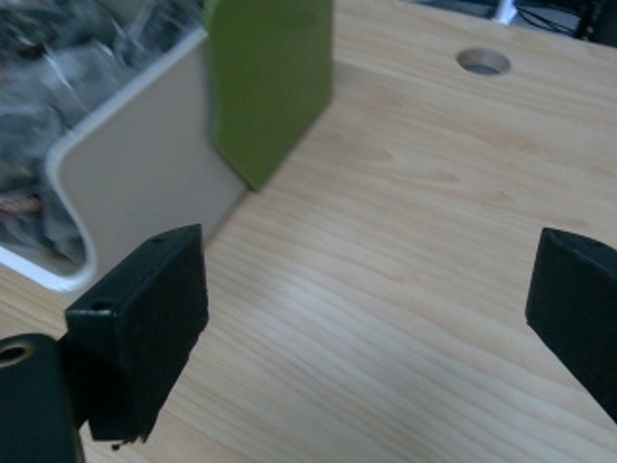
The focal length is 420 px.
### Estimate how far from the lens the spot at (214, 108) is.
I'd estimate 21.2 centimeters.

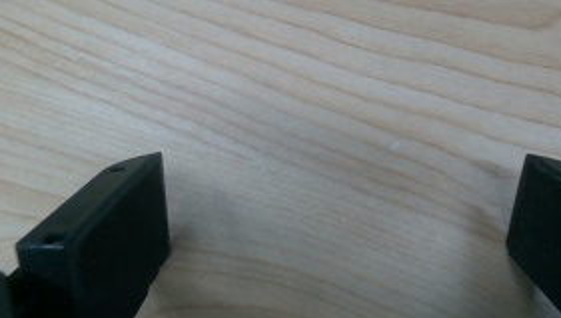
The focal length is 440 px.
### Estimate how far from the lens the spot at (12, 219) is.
I'd estimate 11.0 centimeters.

